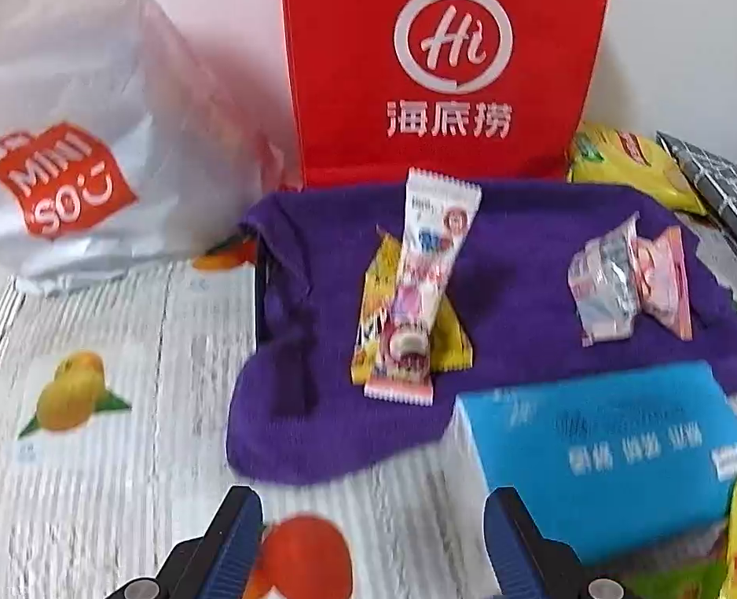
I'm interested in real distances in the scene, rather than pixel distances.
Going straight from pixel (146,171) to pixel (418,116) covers 196 mm.
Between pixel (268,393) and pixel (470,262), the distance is 191 mm.
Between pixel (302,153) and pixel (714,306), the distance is 327 mm.
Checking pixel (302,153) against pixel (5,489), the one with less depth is pixel (5,489).
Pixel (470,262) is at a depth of 356 mm.
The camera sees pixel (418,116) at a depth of 343 mm.
